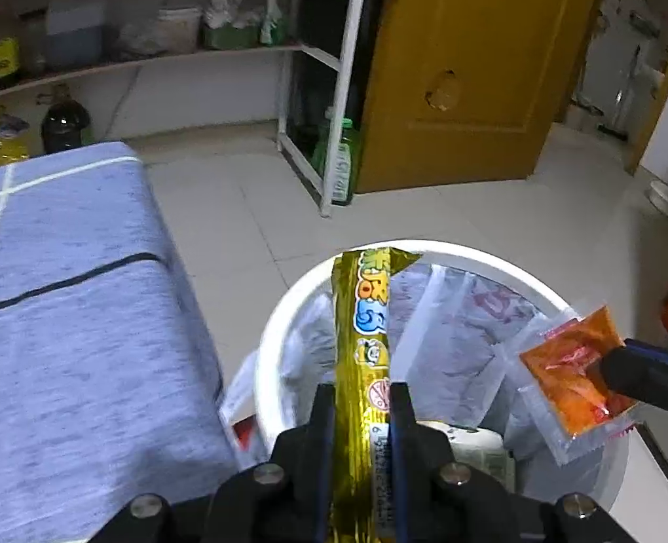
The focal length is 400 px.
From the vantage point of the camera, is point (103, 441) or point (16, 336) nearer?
point (103, 441)

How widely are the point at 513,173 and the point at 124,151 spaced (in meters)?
1.38

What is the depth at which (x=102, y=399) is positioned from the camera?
0.517 feet

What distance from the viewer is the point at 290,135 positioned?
121.9 centimetres

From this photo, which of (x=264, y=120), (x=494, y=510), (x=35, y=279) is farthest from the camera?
(x=264, y=120)

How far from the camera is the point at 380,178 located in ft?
3.68

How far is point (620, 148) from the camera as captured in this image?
2.37 m

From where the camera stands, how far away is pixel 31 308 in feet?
0.62

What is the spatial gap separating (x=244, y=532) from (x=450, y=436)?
1.013ft

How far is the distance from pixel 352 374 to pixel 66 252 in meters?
0.22

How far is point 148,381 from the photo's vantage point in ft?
0.56

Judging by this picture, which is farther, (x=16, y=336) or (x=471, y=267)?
(x=471, y=267)

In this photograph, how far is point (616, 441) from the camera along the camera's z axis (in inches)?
7.44

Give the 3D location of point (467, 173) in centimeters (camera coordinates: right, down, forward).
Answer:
(44.0, -33.0, 126.8)

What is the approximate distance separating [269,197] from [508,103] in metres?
0.81

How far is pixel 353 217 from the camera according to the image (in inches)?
41.49

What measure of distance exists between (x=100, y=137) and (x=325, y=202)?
0.72m

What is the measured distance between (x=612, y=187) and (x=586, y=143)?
723 millimetres

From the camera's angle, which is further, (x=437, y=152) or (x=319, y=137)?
(x=437, y=152)

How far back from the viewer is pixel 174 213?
0.98 m

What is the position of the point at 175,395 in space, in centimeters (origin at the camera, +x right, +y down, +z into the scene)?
(-7.3, 5.5, 16.7)

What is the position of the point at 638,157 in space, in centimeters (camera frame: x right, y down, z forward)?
(177.8, -70.5, 181.0)

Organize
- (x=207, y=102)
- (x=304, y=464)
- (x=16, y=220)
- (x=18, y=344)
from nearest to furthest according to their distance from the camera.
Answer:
(x=304, y=464), (x=18, y=344), (x=16, y=220), (x=207, y=102)
